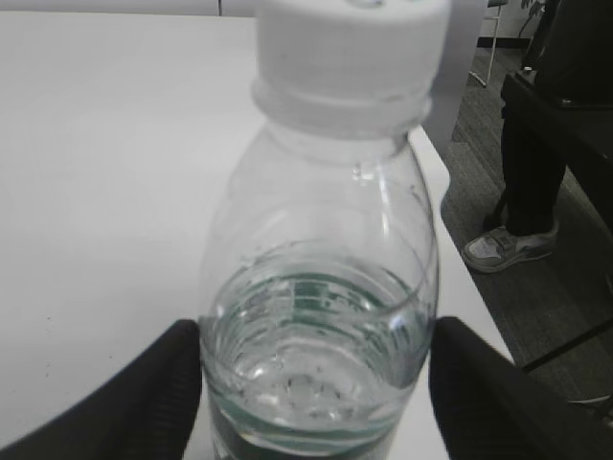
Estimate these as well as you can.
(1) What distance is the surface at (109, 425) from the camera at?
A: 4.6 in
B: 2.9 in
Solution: B
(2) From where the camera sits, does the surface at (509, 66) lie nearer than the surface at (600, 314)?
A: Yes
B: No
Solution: B
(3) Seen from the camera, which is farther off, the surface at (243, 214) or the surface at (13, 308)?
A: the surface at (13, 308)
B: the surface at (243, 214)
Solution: B
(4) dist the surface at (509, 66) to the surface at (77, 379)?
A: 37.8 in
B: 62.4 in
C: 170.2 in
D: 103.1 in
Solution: D
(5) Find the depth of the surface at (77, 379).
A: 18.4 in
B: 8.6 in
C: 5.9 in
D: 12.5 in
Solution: B
